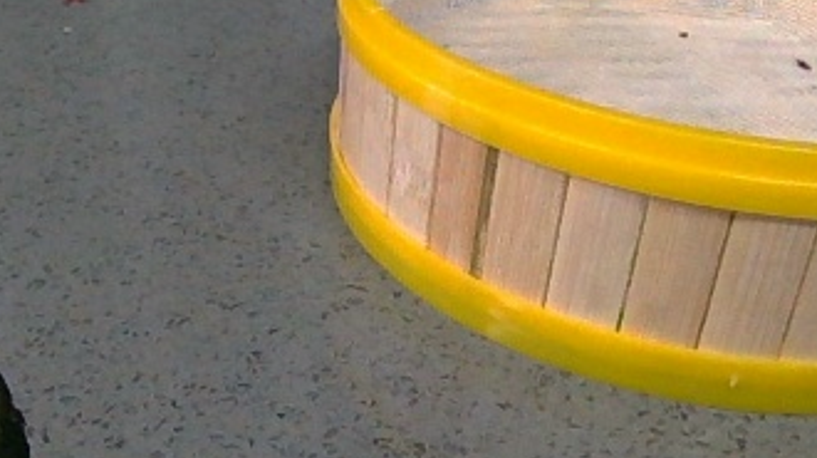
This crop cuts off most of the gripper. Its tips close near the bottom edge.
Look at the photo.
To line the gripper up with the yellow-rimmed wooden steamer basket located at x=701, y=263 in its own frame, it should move 2.7 inches to the right and 1.7 inches down.
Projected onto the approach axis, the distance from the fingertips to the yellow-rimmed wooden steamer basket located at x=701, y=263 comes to 4.0 inches.
